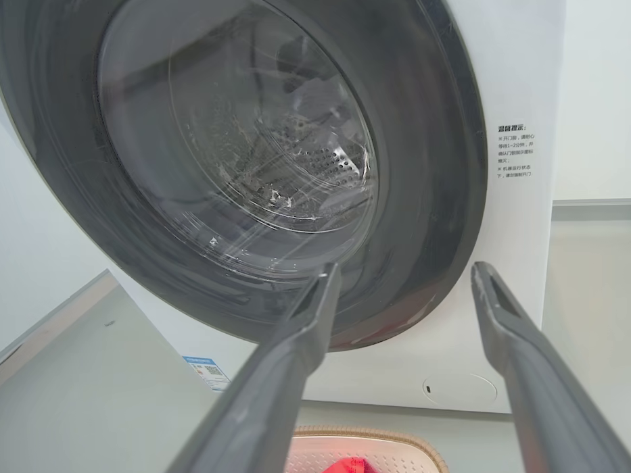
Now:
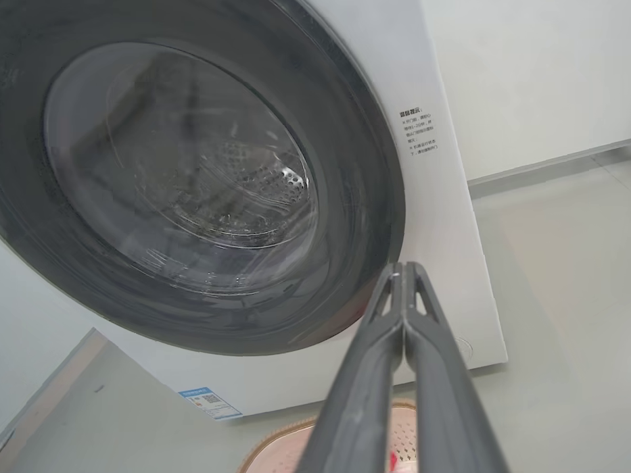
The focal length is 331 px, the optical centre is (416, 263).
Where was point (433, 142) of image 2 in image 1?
[528, 168]
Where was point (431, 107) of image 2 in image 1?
[538, 129]
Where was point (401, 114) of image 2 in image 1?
[499, 128]
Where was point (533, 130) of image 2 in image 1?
[607, 164]
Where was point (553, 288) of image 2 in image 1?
[594, 341]
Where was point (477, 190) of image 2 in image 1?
hidden
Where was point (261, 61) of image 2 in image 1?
[355, 31]
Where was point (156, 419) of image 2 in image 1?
[155, 371]
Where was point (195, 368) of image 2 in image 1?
[204, 338]
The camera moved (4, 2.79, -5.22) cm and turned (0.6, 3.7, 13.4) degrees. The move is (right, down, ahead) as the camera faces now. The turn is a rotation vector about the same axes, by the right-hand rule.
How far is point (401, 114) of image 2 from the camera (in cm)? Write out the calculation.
Same point in image 1: (499, 128)
Lens distortion: small
With the camera's turn undone = (499, 128) rotated by (-0.6, -3.7, -13.4) degrees = (444, 121)
Parallax in x = 444 - 401 = 43 px
Pixels from centre = 444 - 416 = 28 px
Depth = (focal length * move right - pixels from centre * move ahead) / parallax = (331 * 4 - 28 * (-5.22)) / 43 = (1324 - (-146.16)) / 43 = 1470.16 / 43 = 34.2 cm
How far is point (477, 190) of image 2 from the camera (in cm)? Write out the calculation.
Same point in image 1: hidden, so can't triangulate
Depth ≈ 114.0 cm
